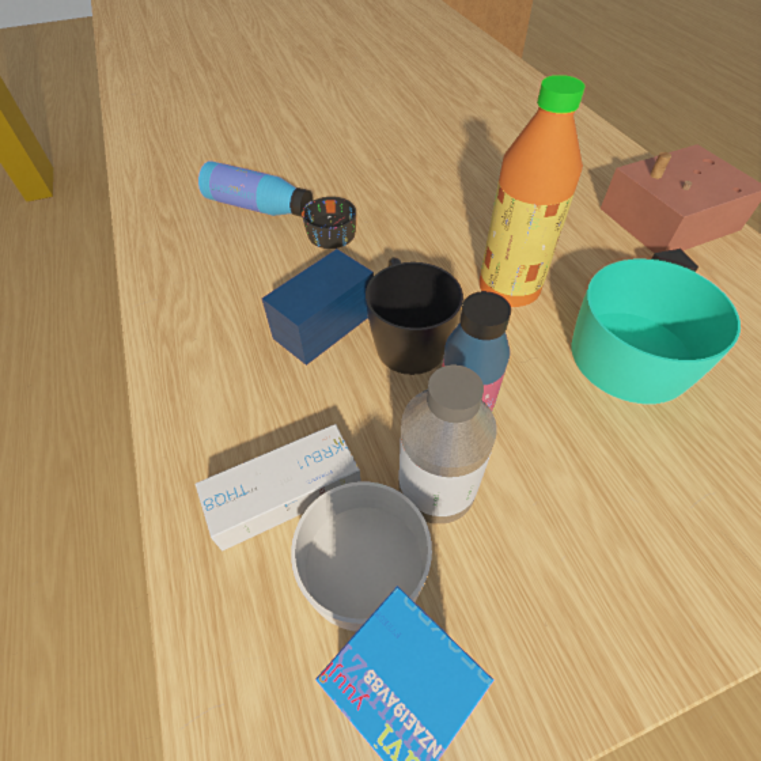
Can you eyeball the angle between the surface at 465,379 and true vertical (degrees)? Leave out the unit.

90

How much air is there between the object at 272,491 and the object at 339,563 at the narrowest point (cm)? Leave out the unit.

0.9

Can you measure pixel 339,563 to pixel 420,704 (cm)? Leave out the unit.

15.9

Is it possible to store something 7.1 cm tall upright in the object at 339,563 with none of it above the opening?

Nope.

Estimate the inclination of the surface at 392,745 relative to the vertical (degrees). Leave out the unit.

90

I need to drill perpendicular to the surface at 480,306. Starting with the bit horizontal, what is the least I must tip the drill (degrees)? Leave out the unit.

90

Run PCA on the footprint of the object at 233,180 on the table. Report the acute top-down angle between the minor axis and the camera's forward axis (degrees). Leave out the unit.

23

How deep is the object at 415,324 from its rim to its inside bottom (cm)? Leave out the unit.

6.2

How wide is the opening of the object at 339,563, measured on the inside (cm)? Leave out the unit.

8.2

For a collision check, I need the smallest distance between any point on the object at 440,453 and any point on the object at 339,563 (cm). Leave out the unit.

0.6

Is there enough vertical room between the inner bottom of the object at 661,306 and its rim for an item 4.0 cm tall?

Yep.

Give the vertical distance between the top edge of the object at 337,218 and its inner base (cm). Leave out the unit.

2.1

